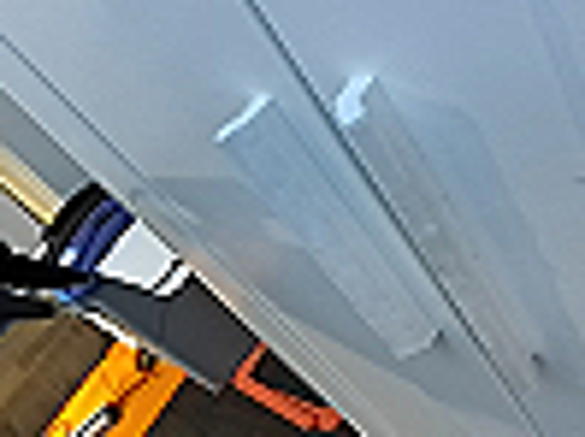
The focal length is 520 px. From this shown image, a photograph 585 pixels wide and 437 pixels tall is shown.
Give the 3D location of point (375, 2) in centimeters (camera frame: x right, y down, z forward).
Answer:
(2.8, -7.4, 17.9)

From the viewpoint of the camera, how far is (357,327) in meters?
0.450

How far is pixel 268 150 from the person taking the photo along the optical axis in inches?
10.19

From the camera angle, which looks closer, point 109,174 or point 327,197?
point 327,197

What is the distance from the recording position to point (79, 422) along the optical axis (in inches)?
78.75

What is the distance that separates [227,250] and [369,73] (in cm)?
30.8

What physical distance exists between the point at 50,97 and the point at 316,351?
0.380 meters

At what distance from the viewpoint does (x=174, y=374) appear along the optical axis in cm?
192.6

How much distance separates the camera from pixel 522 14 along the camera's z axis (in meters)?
0.153

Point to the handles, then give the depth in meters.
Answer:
(339, 239), 0.291 meters

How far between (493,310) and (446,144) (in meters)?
0.118

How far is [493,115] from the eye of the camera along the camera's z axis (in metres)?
0.188

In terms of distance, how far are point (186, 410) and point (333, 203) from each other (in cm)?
166.6

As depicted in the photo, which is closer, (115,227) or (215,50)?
(215,50)

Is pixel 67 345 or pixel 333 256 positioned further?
pixel 67 345

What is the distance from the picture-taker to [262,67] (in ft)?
0.790

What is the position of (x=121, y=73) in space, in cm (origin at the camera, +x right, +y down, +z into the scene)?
(-10.8, -9.2, 32.9)

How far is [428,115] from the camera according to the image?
20.5cm
